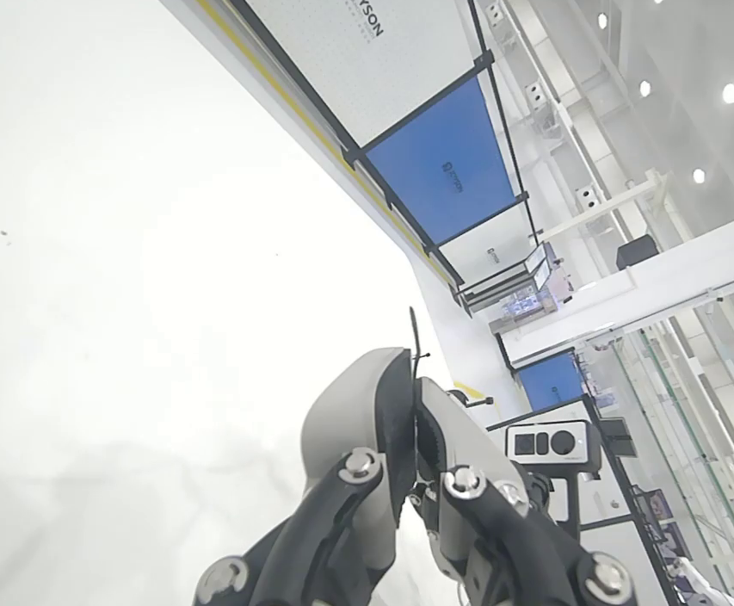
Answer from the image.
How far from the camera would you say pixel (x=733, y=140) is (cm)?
400.1 cm from the camera.
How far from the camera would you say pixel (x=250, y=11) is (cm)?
217.7 cm from the camera.
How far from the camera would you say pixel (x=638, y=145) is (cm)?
527.1 cm from the camera.
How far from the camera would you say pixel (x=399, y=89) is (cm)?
250.1 cm from the camera.
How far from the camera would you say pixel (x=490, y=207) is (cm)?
327.4 cm from the camera.
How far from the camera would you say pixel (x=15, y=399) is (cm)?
16.5 cm from the camera.
